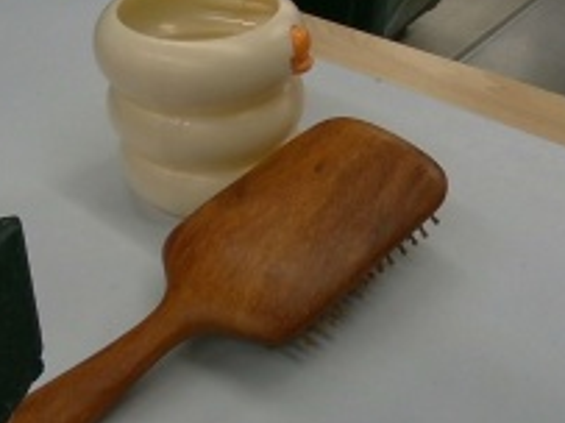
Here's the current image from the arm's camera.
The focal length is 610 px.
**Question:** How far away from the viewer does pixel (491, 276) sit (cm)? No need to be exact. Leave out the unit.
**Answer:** 30

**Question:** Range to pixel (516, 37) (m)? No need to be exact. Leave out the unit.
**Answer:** 2.14

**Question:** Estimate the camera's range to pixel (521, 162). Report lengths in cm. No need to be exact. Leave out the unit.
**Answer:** 37

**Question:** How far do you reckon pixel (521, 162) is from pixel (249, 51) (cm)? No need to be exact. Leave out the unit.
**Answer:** 19

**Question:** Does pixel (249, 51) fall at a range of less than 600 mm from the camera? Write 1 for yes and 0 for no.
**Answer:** 1

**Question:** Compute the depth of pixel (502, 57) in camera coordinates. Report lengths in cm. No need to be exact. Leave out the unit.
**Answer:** 203

